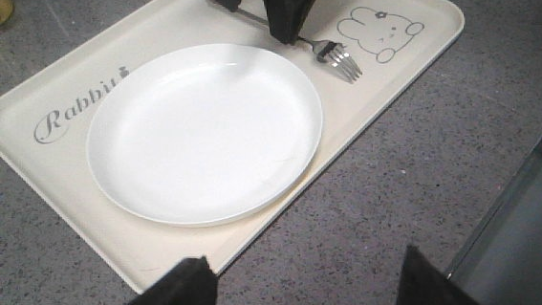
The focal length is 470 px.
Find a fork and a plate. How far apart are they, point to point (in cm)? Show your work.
Fork: pixel (330, 53), depth ~ 42.1 cm
Plate: pixel (208, 131), depth ~ 38.6 cm
Gap in the image plane ~ 12.6 cm
Depth gap = 42.1 - 38.6 = 3.5 cm
Distance = sqrt(gap in the image plane**2 + depth gap**2) = sqrt(12.6**2 + 3.5**2) = 13.1 cm
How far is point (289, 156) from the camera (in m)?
0.366
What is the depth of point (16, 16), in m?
0.499
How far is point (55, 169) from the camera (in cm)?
37.7
